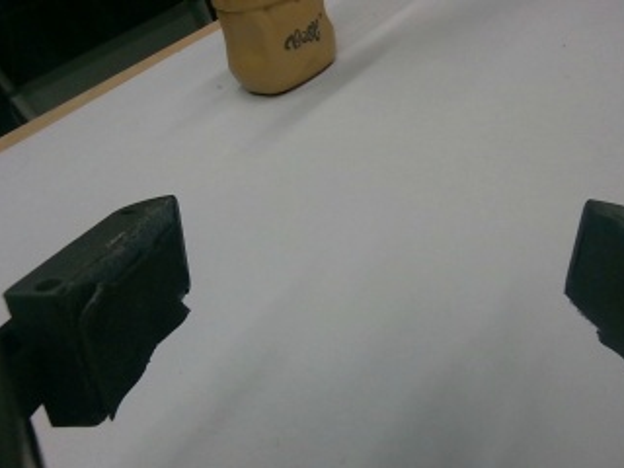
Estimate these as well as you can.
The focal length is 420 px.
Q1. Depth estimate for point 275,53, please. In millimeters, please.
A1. 294 mm

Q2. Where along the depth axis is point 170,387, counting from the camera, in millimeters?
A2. 165 mm

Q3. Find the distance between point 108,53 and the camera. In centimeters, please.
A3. 157.4 cm

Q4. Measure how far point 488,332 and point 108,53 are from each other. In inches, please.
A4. 69.6 in

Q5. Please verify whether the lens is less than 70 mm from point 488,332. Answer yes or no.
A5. No

